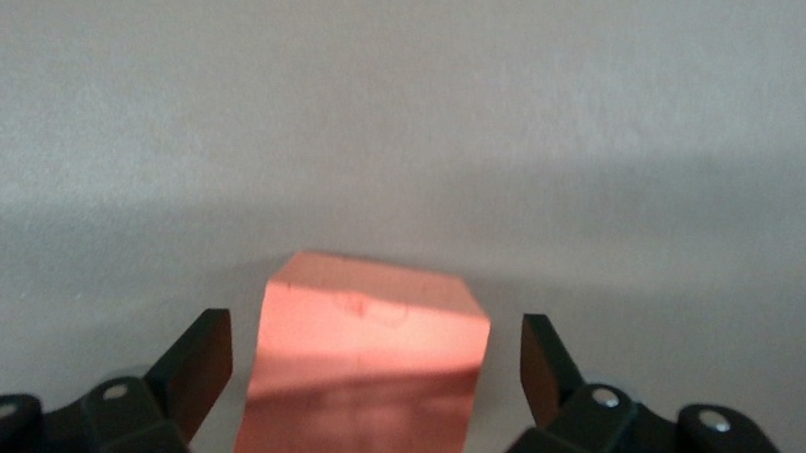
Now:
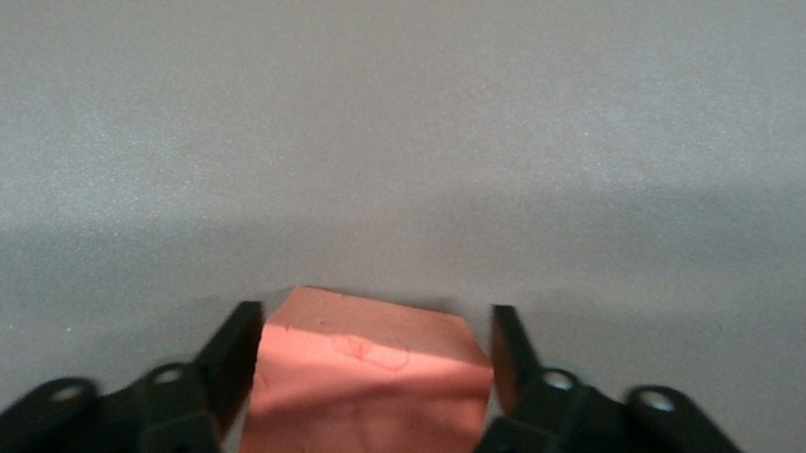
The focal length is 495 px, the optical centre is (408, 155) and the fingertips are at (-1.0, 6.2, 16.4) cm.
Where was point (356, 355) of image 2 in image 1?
[356, 310]
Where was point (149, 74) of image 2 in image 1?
[146, 45]
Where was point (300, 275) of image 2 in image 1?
[302, 240]
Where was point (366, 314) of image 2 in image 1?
[366, 275]
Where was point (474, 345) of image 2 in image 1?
[472, 302]
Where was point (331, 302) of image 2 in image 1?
[332, 264]
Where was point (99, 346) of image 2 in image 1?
[109, 312]
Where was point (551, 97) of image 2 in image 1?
[546, 61]
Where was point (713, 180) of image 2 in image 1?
[708, 140]
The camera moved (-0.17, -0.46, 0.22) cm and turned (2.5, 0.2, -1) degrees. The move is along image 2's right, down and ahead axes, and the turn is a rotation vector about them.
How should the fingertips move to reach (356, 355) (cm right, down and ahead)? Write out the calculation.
In image 1: (356, 310)
Lens distortion: small
With the camera's turn undone = (356, 310) rotated by (-2.5, -0.2, 1) degrees = (351, 333)
Shift in y = 333 - 355 = -22 px
Pixels from centre = 333 - 155 = 178 px
Depth = (focal length * move down - pixels from centre * move ahead) / shift = (495 * (-0.46) - 178 * 0.22) / (-22) = (-227.7 - 39.16) / (-22) = -266.86 / (-22) = 12.1 cm
Right of the camera = (x - centre x) * depth / focal length = (356 - 408) * 12.1 / 495 = -1.3 cm
Down from the camera = (y - centre y) * depth / focal length = (355 - 155) * 12.1 / 495 = 4.9 cm
Offset = (right, down, depth) - fingertips = (-1.3, 4.9, 12.1) - (-1.0, 6.2, 16.4) = (-0.3, -1.3, -4.3) cm
Between the fingers? maybe
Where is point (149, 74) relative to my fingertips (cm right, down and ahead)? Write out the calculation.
In image 1: (146, 45)
Lens distortion: small
With the camera's turn undone = (146, 45) rotated by (-2.5, -0.2, 1) degrees = (148, 63)
Shift in y = 63 - 74 = -11 px
Pixels from centre = 63 - 155 = -92 px
Depth = (focal length * move down - pixels from centre * move ahead) / shift = (495 * (-0.46) - (-92) * 0.22) / (-11) = (-227.7 - (-20.24)) / (-11) = -207.46 / (-11) = 18.9 cm
Right of the camera = (x - centre x) * depth / focal length = (149 - 408) * 18.9 / 495 = -9.9 cm
Down from the camera = (y - centre y) * depth / focal length = (74 - 155) * 18.9 / 495 = -3.1 cm
Offset = (right, down, depth) - fingertips = (-9.9, -3.1, 18.9) - (-1.0, 6.2, 16.4) = (-8.9, -9.3, 2.5) cm
Between the fingers? no
